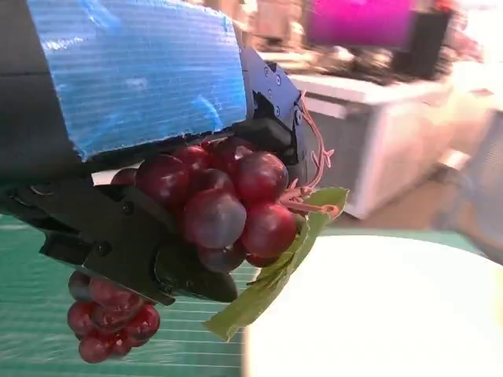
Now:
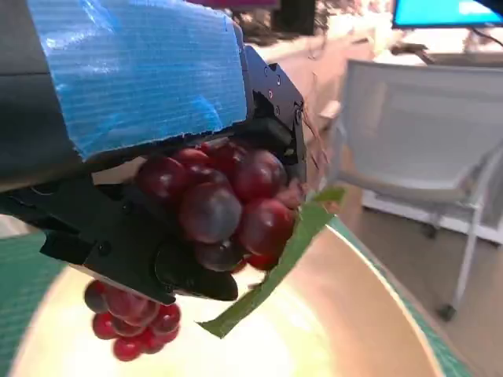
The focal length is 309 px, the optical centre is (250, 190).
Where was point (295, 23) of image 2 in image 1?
[416, 67]
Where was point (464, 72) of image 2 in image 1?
out of view
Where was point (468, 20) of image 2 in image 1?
out of view
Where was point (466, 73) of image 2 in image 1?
out of view
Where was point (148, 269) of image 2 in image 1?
on the gripper
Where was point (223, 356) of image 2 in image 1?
out of view
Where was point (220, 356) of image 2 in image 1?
out of view
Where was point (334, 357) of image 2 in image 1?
out of view
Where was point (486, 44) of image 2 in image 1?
out of view
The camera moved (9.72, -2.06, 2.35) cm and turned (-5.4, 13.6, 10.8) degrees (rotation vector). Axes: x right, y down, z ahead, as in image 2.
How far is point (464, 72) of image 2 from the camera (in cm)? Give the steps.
Same point in image 1: out of view, so can't triangulate
Depth ~ 78.7 cm
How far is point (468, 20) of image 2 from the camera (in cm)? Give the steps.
Same point in image 1: out of view, so can't triangulate
Depth ~ 109.5 cm
